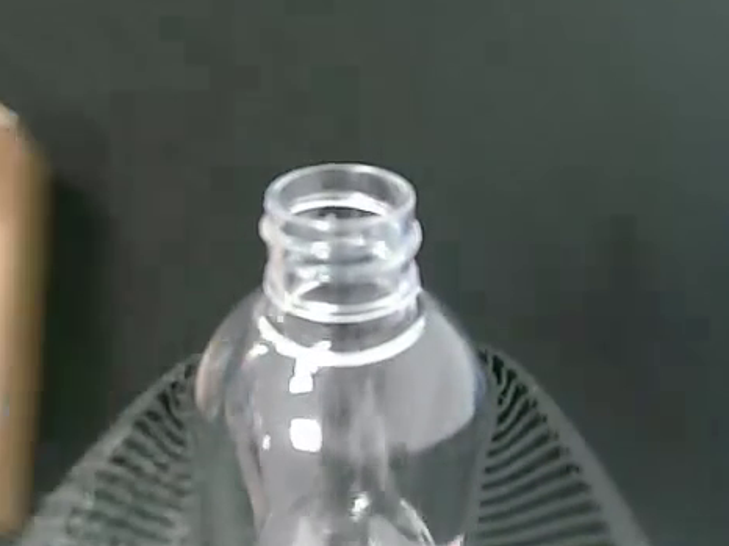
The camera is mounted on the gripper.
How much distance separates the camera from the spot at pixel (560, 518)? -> That's 89 millimetres.
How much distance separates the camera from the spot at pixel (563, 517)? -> That's 89 millimetres.
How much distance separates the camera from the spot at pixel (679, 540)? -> That's 311 millimetres.
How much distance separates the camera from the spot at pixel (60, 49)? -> That's 322 millimetres.
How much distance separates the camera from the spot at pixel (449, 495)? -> That's 107 millimetres.
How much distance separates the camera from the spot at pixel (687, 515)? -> That's 315 millimetres.
